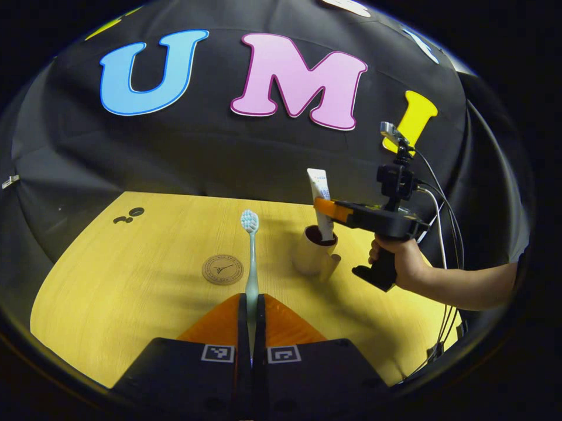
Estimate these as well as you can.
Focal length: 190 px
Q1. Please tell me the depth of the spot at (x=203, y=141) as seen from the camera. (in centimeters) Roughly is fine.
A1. It's about 45cm away.

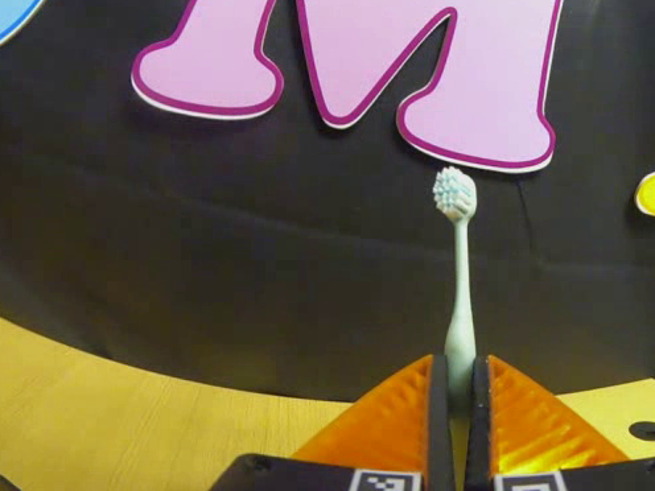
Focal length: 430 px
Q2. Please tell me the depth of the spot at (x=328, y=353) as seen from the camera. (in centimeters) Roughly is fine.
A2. It's about 40cm away.

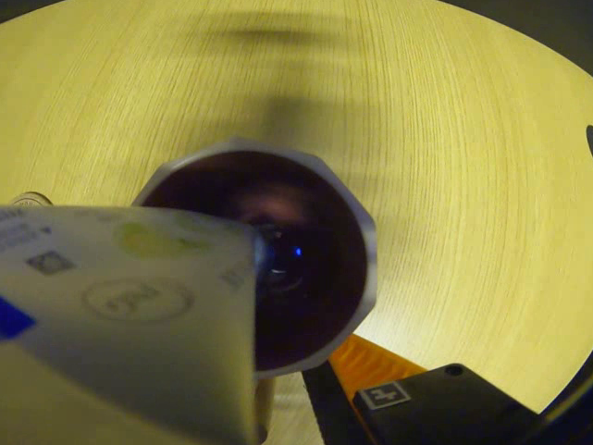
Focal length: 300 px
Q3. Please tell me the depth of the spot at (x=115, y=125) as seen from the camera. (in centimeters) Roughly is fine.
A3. It's about 18cm away.

